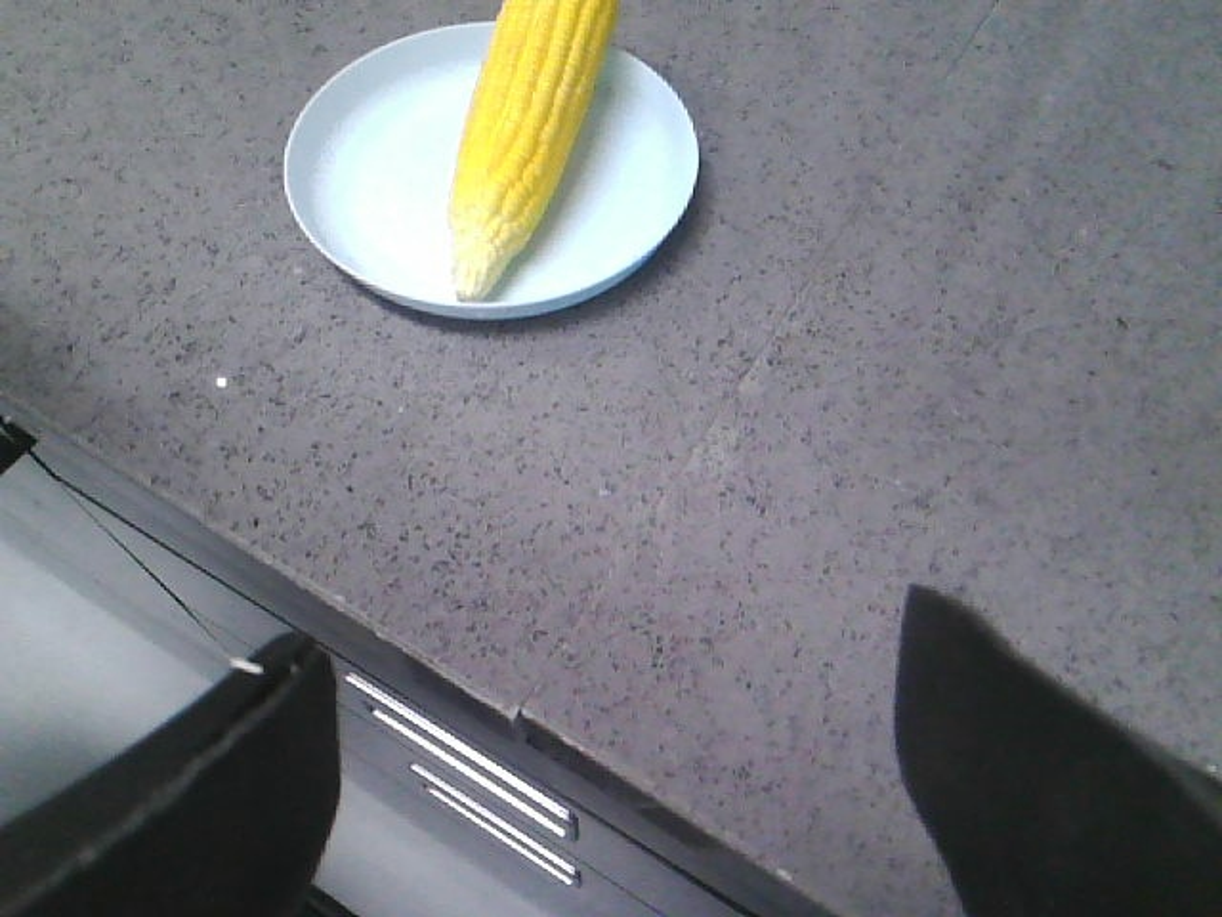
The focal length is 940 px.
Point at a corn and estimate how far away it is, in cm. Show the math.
Location: (548, 42)
Edge pixels: (465, 126), (567, 159)
Span in pixels = √((567 − 465)² + (159 − 126)²) = 107 px
Physical span ≈ 4.5 cm
Distance from the camera = focal length × physical span ÷ span in pixels = 940 × 4.5 ÷ 107 = 39.5 cm
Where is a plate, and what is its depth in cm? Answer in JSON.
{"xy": [371, 151], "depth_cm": 44.2}
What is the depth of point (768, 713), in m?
0.310
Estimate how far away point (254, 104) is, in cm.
46.3
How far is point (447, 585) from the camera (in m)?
0.332
